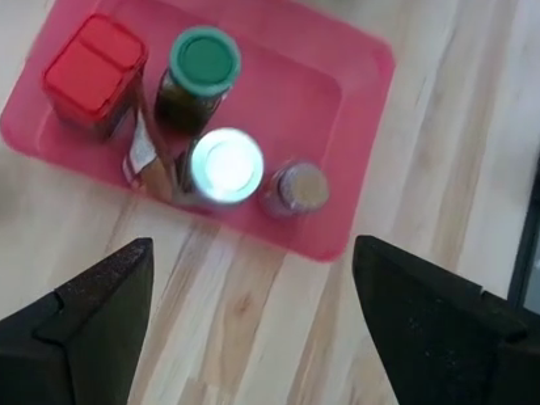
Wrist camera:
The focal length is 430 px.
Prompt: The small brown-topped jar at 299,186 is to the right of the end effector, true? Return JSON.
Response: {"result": true}

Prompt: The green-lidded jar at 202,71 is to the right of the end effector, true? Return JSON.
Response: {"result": false}

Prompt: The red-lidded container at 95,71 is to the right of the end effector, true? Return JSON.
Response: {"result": false}

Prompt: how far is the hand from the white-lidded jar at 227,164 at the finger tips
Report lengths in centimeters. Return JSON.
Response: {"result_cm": 14.7}

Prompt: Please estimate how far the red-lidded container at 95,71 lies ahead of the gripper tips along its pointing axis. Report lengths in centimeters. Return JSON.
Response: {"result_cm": 18.0}

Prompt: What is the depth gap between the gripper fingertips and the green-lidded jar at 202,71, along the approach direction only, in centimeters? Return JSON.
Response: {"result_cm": 16.8}

